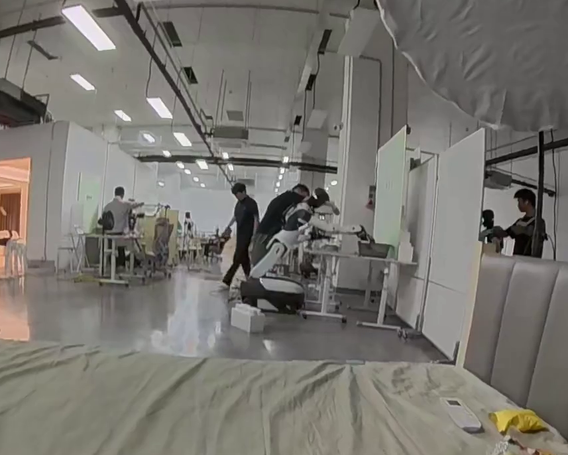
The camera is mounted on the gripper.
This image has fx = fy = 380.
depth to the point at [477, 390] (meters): 0.80
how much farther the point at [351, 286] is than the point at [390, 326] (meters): 1.95
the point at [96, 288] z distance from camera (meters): 4.76
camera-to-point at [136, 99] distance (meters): 7.49
